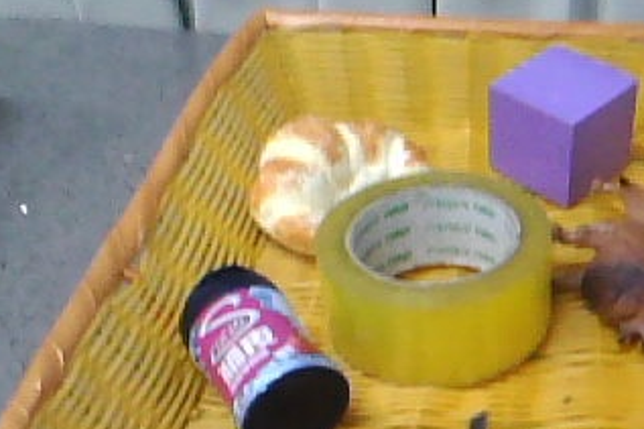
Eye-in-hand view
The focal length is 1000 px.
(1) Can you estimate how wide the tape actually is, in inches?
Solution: 3.9
